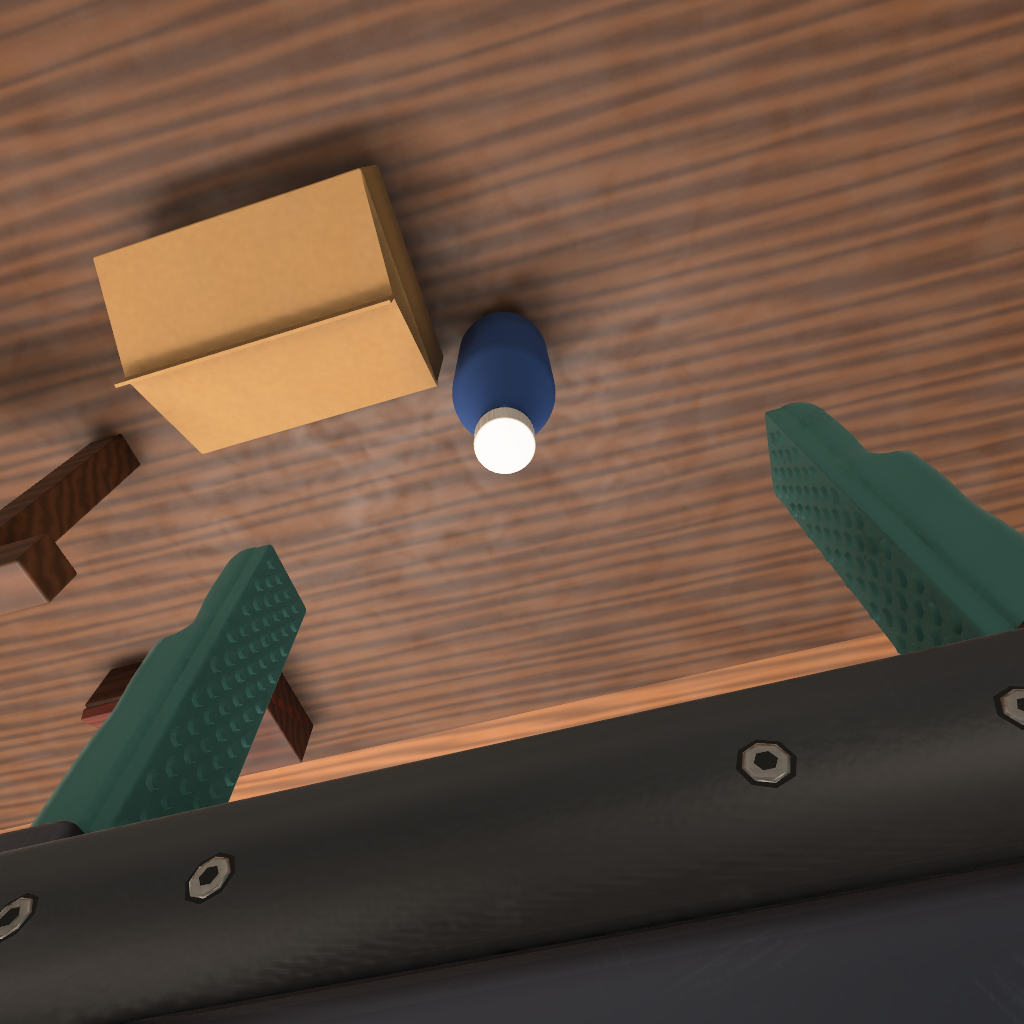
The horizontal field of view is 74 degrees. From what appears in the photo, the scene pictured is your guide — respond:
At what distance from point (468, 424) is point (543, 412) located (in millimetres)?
47

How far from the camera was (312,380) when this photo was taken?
1.465ft

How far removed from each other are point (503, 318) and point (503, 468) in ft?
0.53

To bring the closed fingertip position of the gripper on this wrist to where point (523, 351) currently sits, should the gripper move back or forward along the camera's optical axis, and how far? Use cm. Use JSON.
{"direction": "forward", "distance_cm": 27.3}

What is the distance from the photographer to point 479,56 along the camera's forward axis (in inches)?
17.14

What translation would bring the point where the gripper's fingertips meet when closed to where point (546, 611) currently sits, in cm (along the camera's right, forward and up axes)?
(3.1, 49.5, -9.4)

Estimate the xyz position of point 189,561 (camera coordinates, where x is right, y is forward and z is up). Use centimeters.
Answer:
(-29.1, 61.4, -4.5)

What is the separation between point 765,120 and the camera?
1.494 feet

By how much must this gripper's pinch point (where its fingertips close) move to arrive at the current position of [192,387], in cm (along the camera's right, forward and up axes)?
(-20.7, 28.4, 8.1)

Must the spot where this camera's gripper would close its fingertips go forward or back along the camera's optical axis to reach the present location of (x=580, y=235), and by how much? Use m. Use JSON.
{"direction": "forward", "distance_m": 0.335}

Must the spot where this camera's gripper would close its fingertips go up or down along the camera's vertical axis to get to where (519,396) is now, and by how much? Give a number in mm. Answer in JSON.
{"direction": "up", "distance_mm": 69}

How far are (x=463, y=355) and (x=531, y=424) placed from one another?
0.328ft

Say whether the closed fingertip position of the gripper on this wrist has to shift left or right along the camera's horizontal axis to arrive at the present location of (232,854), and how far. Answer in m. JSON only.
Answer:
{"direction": "left", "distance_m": 0.028}

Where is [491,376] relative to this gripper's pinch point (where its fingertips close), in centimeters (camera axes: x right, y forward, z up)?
(-1.4, 25.6, 8.3)

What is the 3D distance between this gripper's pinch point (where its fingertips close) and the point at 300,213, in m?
0.34

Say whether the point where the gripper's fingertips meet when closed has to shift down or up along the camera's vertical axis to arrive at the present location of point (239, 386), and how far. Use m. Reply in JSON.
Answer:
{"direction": "up", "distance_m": 0.083}

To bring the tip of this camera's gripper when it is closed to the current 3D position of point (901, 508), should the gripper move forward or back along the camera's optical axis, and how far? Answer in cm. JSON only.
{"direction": "back", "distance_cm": 5.3}

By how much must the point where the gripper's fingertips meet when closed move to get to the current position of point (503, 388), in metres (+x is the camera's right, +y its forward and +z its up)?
(-0.007, 0.247, 0.074)

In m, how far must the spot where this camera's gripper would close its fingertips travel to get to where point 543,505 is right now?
0.44

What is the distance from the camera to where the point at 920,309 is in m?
0.52
